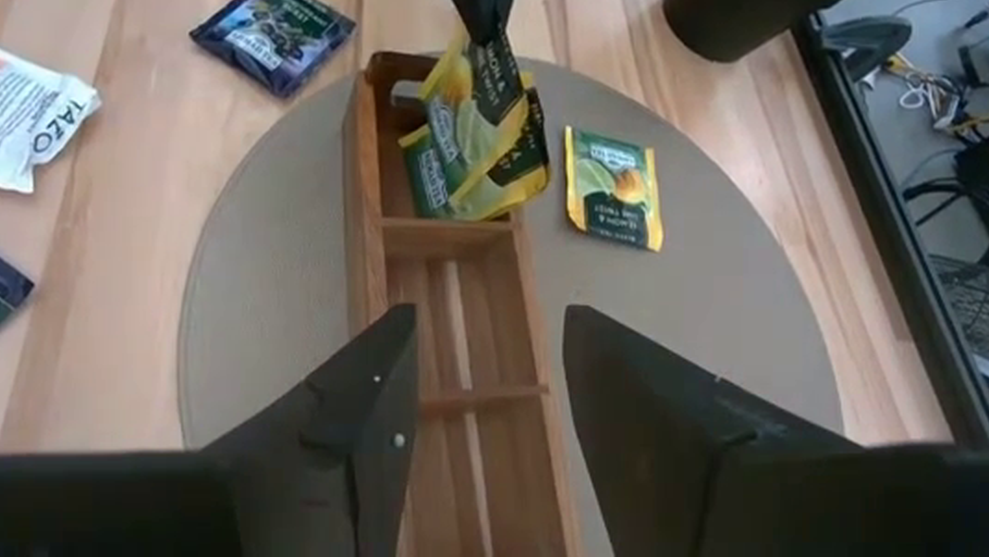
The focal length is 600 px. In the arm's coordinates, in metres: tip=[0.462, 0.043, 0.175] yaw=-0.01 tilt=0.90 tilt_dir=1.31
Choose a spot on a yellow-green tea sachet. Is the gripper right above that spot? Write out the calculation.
Yellow-green tea sachet: pixel (494, 84)
Going straight down, the gripper lands at: (344, 462)
Gap right in the image ≈ 0.036 m
Gap up in the image ≈ 0.136 m
Image right, in the arm's axes = (cos(yaw), sin(yaw)) = (cos(-0.01), sin(-0.01)) = (1.000, -0.010)
Image up, in the arm's axes = (-sin(yaw), cos(yaw)) = (0.010, 1.000)
Move = gap right × image right + gap up × image up = 0.036 × (1.000, -0.010) + 0.136 × (0.010, 1.000) = (0.037, 0.136) m
Target = tip + move = (0.462, 0.043) + (0.037, 0.136) = (0.499, 0.179) m
Length of the move = √(0.037² + 0.136²) = 0.141 m
Lined up (within 0.02 m)? 0.141 ≥ 0.02, so no
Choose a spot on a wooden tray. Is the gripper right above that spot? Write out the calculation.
Wooden tray: pixel (457, 326)
Going straight down, the gripper lands at: (344, 462)
Gap right in the image ≈ 0.050 m
Gap up in the image ≈ 0.066 m
Image right, in the arm's axes = (cos(yaw), sin(yaw)) = (cos(-0.01), sin(-0.01)) = (1.000, -0.010)
Image up, in the arm's axes = (-sin(yaw), cos(yaw)) = (0.010, 1.000)
Move = gap right × image right + gap up × image up = 0.050 × (1.000, -0.010) + 0.066 × (0.010, 1.000) = (0.051, 0.066) m
Target = tip + move = (0.462, 0.043) + (0.051, 0.066) = (0.513, 0.109) m
Length of the move = √(0.051² + 0.066²) = 0.083 m
Lined up (within 0.02 m)? 0.083 ≥ 0.02, so no
